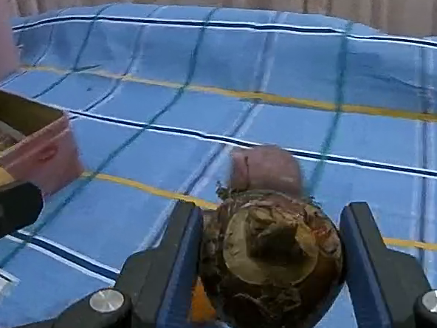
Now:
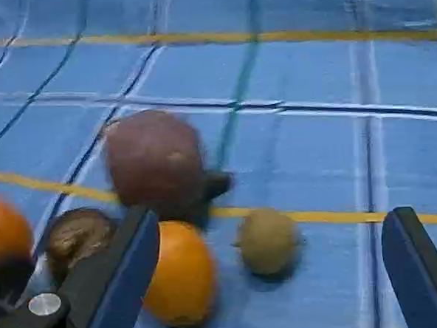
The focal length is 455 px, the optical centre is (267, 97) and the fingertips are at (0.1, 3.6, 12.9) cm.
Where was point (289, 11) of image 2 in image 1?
[369, 90]
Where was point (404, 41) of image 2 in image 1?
out of view
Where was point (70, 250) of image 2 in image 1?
[219, 243]
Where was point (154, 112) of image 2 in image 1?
[272, 147]
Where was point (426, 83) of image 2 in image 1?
out of view
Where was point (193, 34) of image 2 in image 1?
[288, 97]
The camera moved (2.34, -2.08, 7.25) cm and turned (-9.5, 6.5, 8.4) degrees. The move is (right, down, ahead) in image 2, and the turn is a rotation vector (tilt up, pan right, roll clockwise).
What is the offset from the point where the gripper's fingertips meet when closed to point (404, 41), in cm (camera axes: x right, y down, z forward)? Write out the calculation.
Match in image 1: out of view, so can't triangulate
Depth by eye ≈ 30.6 cm
Right of the camera ≈ 9.5 cm
Down from the camera ≈ -3.9 cm
Offset = (right, down, depth) - fingertips = (9.5, -3.9, 30.6) - (0.1, 3.6, 12.9) = (9.4, -7.5, 17.7) cm
Between the fingers? no
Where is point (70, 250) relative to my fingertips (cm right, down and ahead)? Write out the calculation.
Match in image 1: (219, 243)
Lens distortion: too large to triangulate
Depth by eye ≈ 16.3 cm
Right of the camera ≈ -7.9 cm
Down from the camera ≈ 6.1 cm
Offset = (right, down, depth) - fingertips = (-7.9, 6.1, 16.3) - (0.1, 3.6, 12.9) = (-8.0, 2.5, 3.4) cm
Between the fingers? no
